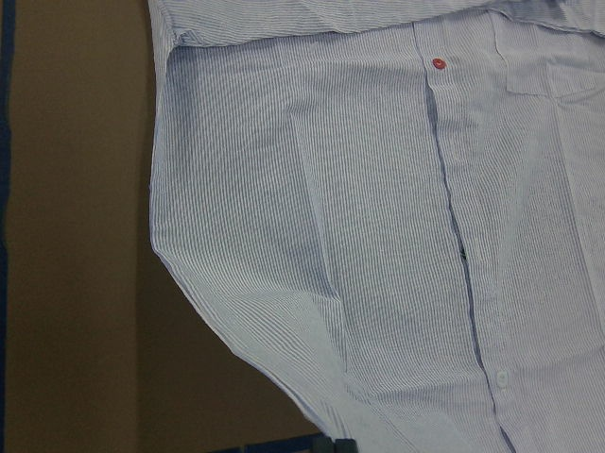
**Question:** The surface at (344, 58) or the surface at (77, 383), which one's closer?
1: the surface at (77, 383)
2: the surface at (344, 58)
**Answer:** 1

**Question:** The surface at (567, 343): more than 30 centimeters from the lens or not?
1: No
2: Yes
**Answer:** 2

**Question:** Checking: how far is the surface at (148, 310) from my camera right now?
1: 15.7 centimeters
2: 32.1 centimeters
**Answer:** 2

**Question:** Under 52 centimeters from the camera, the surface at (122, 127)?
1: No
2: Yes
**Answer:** 2

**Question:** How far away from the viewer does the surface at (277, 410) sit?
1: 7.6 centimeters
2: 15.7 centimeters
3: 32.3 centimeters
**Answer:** 3

